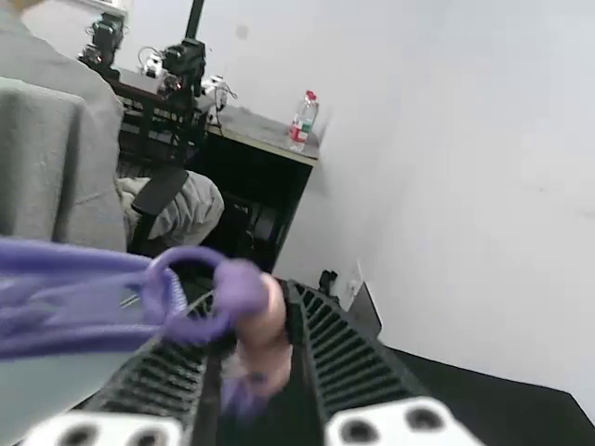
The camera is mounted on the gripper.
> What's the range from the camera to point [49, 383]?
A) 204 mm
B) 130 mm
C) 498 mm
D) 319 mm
D)
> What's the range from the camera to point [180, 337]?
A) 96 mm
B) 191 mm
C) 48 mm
A)
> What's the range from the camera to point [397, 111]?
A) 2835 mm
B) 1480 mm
B)
